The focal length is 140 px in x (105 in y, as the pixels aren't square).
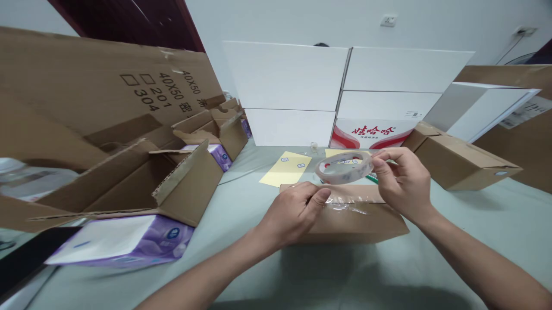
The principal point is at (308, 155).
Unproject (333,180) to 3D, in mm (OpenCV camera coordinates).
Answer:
(35, 46, 190)

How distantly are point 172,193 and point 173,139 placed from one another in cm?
29.0

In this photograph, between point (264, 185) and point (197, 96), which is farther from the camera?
point (197, 96)

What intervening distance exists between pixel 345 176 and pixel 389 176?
57 millimetres

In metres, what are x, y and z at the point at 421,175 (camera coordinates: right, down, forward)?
(0.130, 0.031, 0.156)

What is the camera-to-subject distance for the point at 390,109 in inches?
19.80

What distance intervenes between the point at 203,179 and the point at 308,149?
40.7 centimetres

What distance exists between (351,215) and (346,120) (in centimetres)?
45.2

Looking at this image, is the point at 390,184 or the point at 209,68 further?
the point at 209,68

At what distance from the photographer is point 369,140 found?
0.618m

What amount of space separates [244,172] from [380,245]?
463 millimetres

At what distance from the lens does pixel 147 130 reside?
1.243ft

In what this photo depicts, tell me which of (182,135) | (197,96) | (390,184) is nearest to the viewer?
(390,184)

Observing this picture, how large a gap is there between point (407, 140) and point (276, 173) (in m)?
0.602

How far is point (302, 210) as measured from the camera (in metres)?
0.170

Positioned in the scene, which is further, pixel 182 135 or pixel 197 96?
pixel 197 96

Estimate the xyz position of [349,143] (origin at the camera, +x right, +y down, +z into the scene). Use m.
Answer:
(0.197, -0.070, 0.638)

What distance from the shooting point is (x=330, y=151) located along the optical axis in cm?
63.7

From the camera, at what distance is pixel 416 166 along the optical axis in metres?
0.160

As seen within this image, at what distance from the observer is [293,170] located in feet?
1.648

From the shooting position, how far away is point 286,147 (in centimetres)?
65.1

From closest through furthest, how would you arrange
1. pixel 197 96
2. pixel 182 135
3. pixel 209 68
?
pixel 182 135 → pixel 197 96 → pixel 209 68

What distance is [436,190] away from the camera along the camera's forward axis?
45.1 centimetres
